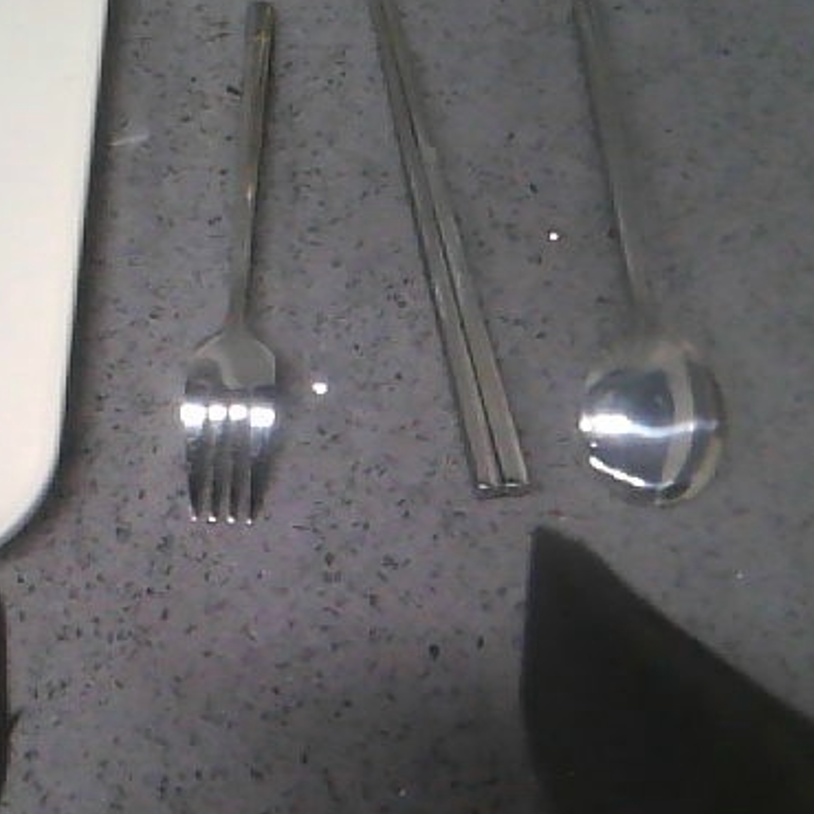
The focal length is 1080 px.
Lateral offset direction of the fork relative to the TCP: left or right?
1. right 2. left
2
Find the distance between the fork and the camera.
1. 12in 2. 6in 3. 23in 4. 3in
1
Which side would I find the spoon on relative to my fingers, left or right?
1. right 2. left
1
In gripper-forward terms, how far away is the spoon from the tips?
1. 7in 2. 15in 3. 72in 4. 33in
1
